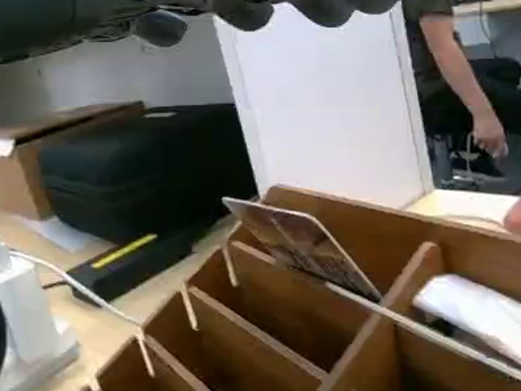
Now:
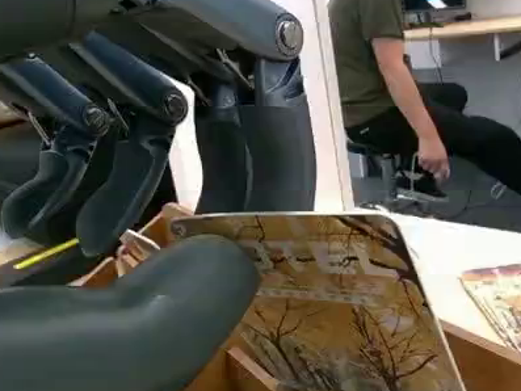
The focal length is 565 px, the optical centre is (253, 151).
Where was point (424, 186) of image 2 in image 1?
[481, 166]
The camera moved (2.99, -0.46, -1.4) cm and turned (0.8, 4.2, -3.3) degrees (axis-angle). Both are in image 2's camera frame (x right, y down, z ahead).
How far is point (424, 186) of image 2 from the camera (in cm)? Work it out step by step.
Same point in image 1: (481, 166)
Lens distortion: small
Corrected for the turn = (481, 166) rotated by (-0.8, -4.2, 3.3) degrees = (433, 185)
Shift in x = 433 - 424 = 9 px, too small to triangulate
Depth ≈ 193.5 cm
